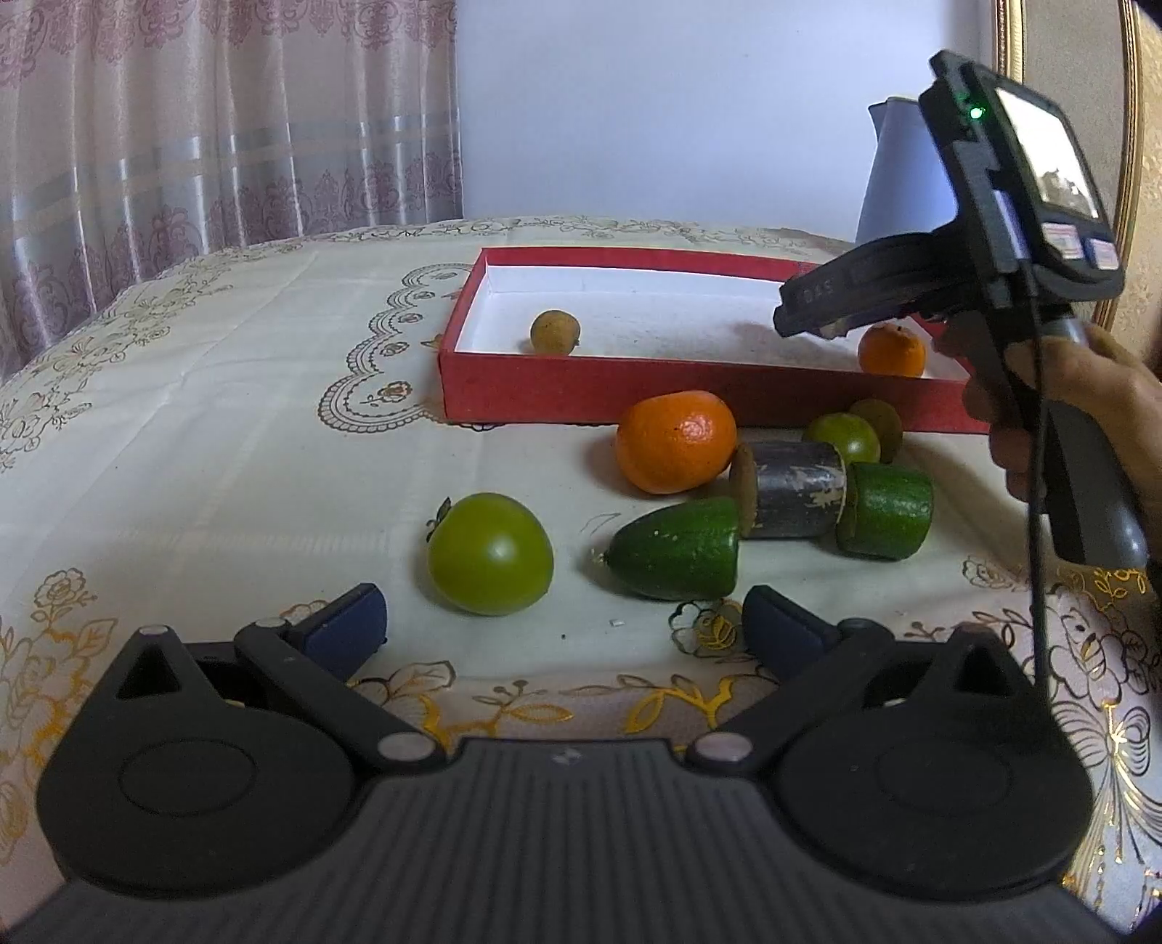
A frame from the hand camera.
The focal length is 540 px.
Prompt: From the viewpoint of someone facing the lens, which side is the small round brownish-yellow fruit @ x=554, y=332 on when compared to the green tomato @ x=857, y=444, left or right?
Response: right

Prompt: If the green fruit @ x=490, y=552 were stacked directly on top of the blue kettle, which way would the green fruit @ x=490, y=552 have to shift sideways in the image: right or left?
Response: right

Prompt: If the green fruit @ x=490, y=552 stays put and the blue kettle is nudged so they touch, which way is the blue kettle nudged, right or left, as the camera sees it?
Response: left

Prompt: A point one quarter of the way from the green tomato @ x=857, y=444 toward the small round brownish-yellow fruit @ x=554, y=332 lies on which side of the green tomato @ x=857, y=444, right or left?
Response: left

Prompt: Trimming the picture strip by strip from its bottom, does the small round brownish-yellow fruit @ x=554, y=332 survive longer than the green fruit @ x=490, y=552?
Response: yes

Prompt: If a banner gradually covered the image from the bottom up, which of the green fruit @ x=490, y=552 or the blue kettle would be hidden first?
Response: the green fruit

